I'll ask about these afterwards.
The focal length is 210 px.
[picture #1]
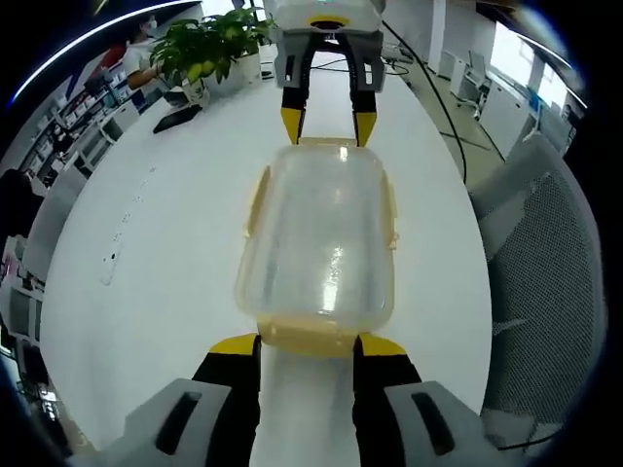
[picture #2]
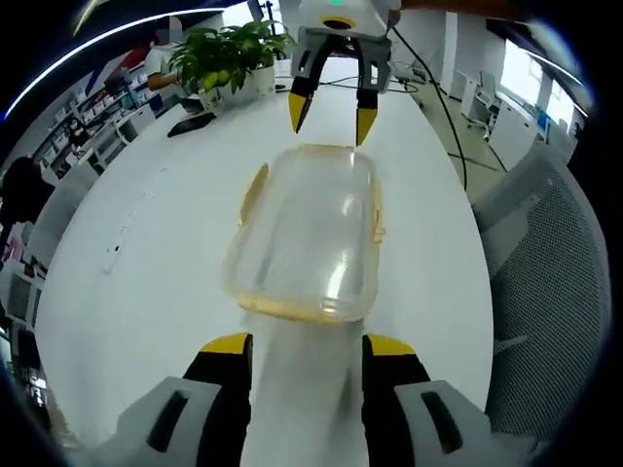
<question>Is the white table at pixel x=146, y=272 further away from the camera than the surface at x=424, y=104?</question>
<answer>no</answer>
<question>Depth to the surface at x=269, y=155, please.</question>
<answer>33.9 centimetres</answer>
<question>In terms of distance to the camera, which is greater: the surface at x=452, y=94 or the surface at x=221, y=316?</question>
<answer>the surface at x=452, y=94</answer>
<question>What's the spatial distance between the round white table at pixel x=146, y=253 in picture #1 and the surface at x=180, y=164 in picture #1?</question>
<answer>19.1 centimetres</answer>
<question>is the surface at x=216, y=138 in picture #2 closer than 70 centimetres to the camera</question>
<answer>yes</answer>
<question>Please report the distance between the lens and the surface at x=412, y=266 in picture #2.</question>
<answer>20.6 centimetres</answer>
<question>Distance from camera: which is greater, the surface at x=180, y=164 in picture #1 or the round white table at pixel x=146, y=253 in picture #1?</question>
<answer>the surface at x=180, y=164 in picture #1</answer>
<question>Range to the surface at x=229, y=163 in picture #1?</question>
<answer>30.8 centimetres</answer>
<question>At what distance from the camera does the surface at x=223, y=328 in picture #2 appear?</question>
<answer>18.5 centimetres</answer>
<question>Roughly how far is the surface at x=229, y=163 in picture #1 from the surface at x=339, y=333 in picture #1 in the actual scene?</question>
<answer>30.6 centimetres</answer>
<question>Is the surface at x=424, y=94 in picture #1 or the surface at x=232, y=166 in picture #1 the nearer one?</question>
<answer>the surface at x=232, y=166 in picture #1</answer>
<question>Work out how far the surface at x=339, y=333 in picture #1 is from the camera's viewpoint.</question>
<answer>11.2 centimetres</answer>
